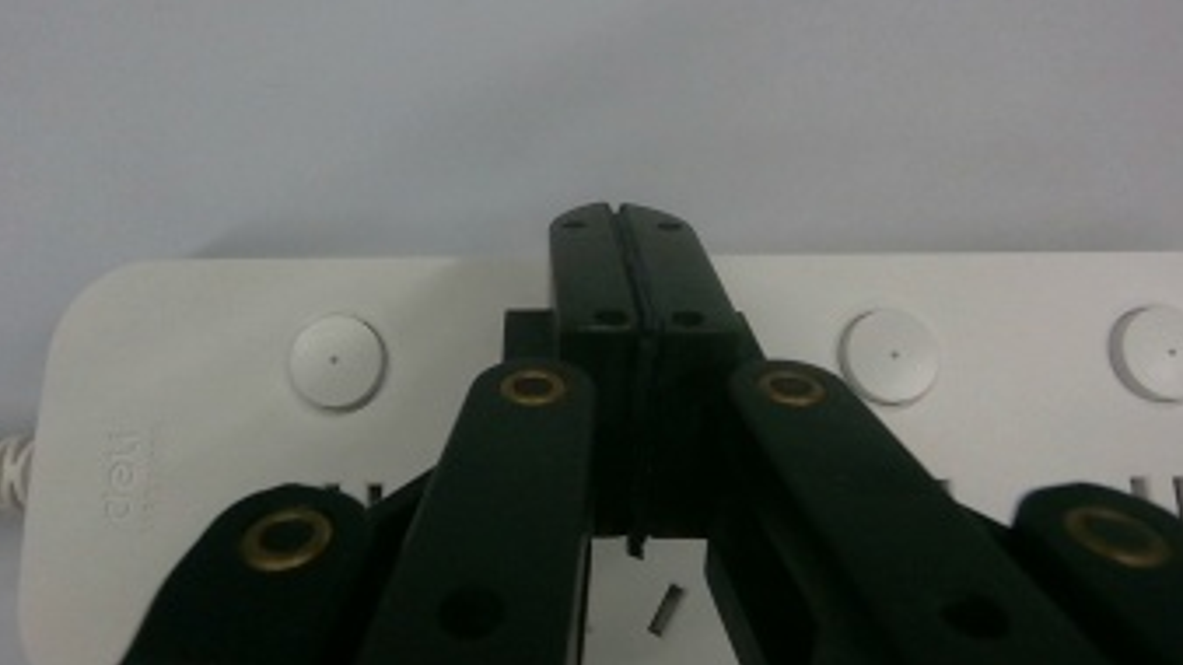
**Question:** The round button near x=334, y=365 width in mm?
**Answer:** 14

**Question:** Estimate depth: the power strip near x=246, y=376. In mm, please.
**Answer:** 117

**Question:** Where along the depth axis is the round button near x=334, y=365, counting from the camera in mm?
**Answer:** 116

